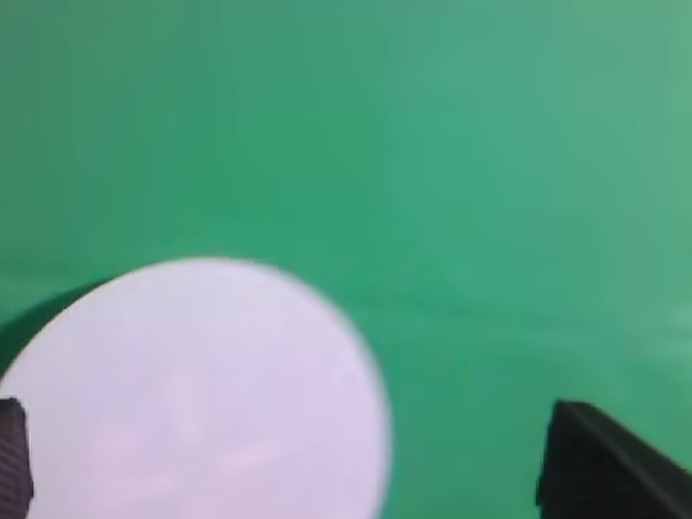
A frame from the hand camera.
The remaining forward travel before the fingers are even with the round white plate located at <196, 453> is 8.4 cm.
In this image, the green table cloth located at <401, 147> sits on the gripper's right.
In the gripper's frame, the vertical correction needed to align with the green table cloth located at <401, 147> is 2.1 cm up.
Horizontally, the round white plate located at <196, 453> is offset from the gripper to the left.
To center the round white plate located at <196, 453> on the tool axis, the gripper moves 2.7 cm left and 5.9 cm down.
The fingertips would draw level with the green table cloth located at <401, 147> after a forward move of 13.0 cm.
